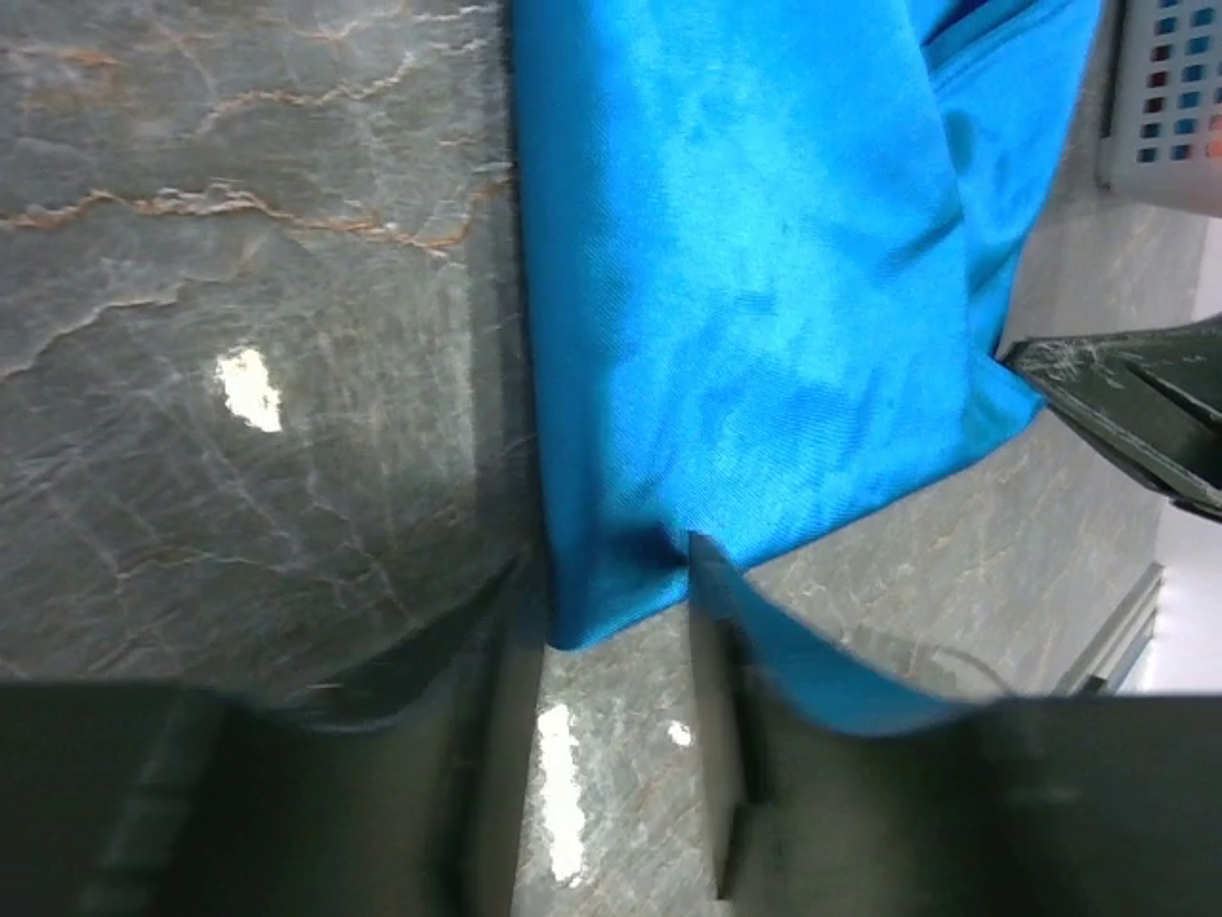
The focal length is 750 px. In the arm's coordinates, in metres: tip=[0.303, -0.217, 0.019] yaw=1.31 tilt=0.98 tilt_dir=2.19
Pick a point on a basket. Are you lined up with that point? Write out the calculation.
Basket: at (1165, 144)
Going straight down, the gripper lands at: (608, 553)
Error right in the picture ≈ 0.330 m
Error up in the picture ≈ 0.125 m
Picture right, in the arm's axes = (cos(yaw), sin(yaw)) = (cos(1.31), sin(1.31)) = (0.258, 0.966)
Picture up, in the arm's axes = (-sin(yaw), cos(yaw)) = (-0.966, 0.258)
Move = error right * picture right + error up * picture up = 0.330 * (0.258, 0.966) + 0.125 * (-0.966, 0.258) = (-0.036, 0.351) m
Target = tip + move = (0.303, -0.217) + (-0.036, 0.351) = (0.267, 0.134) m
Length of the move = sqrt((-0.036)^2 + 0.351^2) = 0.353 m
Lined up (within 0.02 m)? 0.353 >= 0.02, so no
